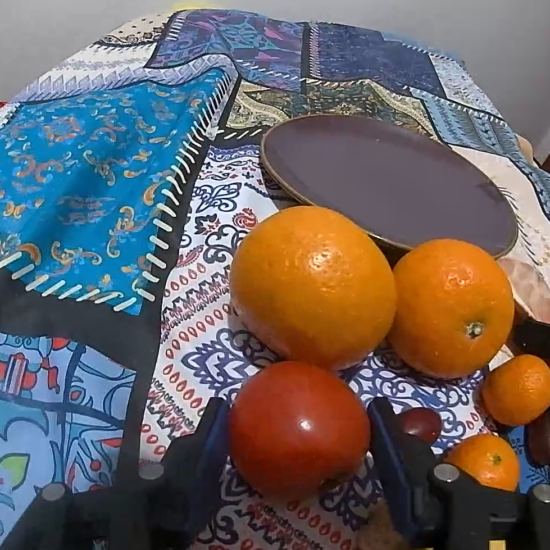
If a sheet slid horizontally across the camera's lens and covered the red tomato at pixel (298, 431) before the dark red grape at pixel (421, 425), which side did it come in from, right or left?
Left
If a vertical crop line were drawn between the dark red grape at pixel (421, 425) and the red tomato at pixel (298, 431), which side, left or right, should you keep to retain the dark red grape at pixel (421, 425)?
Right
